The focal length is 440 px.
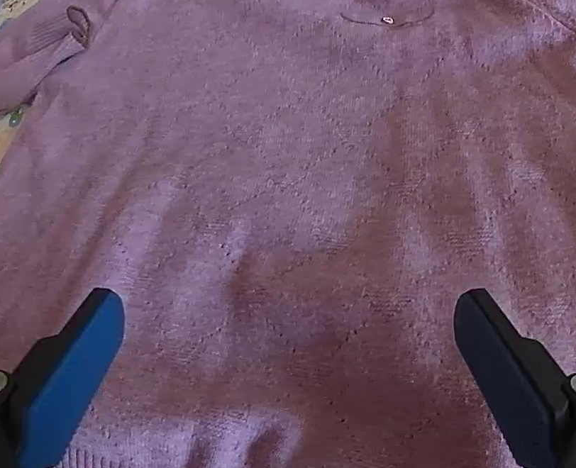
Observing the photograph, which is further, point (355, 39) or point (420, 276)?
point (355, 39)

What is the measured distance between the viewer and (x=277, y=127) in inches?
11.20

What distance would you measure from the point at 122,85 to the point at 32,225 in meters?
0.143

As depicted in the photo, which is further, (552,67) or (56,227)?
(56,227)

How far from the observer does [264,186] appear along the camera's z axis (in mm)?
260

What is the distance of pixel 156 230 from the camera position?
0.259 metres

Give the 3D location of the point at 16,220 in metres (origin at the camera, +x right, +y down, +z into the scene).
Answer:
(-0.212, -0.003, 0.297)

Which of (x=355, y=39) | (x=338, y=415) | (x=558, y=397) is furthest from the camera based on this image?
(x=355, y=39)

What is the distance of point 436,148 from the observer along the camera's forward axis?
24.3 cm

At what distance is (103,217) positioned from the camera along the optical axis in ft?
0.896

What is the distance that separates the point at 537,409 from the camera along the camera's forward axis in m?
0.069

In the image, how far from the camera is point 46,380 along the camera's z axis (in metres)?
0.074

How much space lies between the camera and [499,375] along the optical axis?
86 mm

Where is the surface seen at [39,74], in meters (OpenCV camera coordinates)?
(-0.253, -0.152, 0.370)

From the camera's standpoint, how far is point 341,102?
28.4cm

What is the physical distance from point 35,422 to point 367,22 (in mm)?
331

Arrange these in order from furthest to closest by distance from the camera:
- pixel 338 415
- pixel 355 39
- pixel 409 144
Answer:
pixel 355 39
pixel 409 144
pixel 338 415

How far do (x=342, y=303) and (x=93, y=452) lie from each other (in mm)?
144

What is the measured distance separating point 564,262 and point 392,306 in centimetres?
8.5

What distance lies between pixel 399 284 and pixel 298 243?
6.1 cm

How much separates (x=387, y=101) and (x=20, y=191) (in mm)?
294

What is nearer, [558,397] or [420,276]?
[558,397]

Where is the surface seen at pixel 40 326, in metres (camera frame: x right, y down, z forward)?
(-0.157, 0.064, 0.245)
